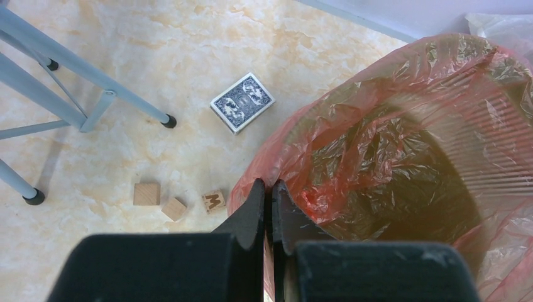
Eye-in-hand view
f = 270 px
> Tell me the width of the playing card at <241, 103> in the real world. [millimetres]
89 millimetres.
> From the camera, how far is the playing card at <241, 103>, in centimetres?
44.4 centimetres.
